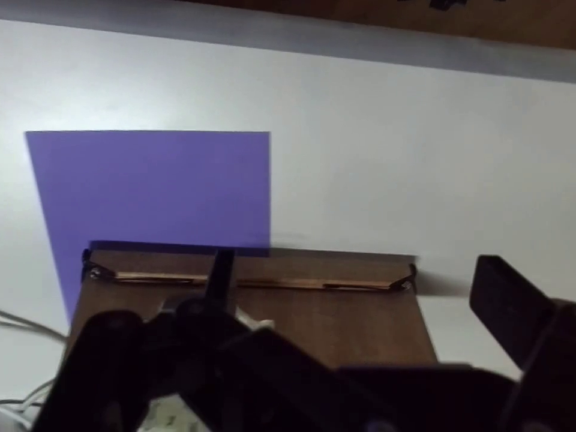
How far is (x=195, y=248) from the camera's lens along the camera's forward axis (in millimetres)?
533

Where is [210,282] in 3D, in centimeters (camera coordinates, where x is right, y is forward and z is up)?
(-2.3, 13.1, -2.0)

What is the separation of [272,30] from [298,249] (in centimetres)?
25.8

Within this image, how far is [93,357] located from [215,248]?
17.64 inches

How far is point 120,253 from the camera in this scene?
1.654ft

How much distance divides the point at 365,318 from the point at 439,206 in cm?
17.2

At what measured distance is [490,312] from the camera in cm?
15.1

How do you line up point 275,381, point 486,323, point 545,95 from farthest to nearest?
1. point 545,95
2. point 486,323
3. point 275,381

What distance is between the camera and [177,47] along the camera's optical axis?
44.0 centimetres

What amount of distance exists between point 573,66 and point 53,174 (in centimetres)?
59.5

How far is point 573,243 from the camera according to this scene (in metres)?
0.617

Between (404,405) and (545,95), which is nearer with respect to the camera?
(404,405)

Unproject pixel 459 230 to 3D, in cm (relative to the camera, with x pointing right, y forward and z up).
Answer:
(22.3, 58.1, -1.9)

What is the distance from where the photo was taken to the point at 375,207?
54.9 cm

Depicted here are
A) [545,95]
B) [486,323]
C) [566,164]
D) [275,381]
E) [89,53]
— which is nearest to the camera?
[275,381]

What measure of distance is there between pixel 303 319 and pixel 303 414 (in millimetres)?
437

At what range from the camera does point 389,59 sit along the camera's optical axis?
0.476m

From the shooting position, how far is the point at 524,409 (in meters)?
0.075

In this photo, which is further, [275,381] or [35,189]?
[35,189]

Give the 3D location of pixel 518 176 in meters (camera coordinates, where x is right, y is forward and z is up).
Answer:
(0.288, 0.559, 0.049)

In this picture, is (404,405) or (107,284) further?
(107,284)

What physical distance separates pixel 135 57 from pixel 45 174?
0.164 m

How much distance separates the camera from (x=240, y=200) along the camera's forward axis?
1.703ft
